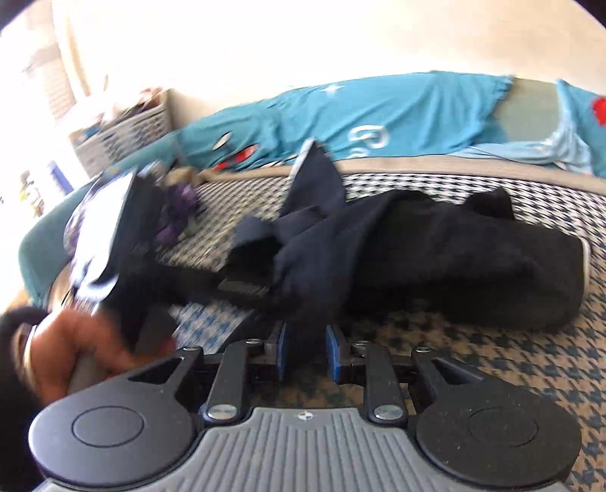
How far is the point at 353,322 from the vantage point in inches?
9.52

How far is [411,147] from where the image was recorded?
1.516 feet

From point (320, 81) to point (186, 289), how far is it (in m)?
0.606

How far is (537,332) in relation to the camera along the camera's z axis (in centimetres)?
17.4

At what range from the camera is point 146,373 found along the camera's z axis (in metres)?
0.071

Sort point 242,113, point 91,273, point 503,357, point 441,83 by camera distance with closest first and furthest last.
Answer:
point 91,273 < point 503,357 < point 441,83 < point 242,113

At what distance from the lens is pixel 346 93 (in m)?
0.489

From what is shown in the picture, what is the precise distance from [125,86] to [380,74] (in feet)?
3.631

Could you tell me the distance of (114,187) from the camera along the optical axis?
0.165m

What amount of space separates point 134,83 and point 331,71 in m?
0.907

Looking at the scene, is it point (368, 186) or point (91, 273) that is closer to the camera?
point (91, 273)

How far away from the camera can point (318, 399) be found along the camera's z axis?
190 mm

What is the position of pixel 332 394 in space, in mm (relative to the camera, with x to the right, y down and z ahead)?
(20, 95, 190)

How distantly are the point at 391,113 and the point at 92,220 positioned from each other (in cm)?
49.7

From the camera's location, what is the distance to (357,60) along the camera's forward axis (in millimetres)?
496

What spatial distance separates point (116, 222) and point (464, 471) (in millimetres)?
193

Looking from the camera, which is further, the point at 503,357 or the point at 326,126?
the point at 326,126

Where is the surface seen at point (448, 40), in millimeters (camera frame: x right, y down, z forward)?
(284, -440, 371)

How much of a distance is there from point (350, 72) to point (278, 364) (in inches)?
25.22

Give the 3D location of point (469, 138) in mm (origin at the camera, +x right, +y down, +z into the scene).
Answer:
(284, -216, 393)

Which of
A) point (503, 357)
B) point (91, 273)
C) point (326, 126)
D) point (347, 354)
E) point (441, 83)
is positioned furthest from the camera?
point (326, 126)

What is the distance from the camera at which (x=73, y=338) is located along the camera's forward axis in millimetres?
125

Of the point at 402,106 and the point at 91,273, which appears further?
the point at 402,106
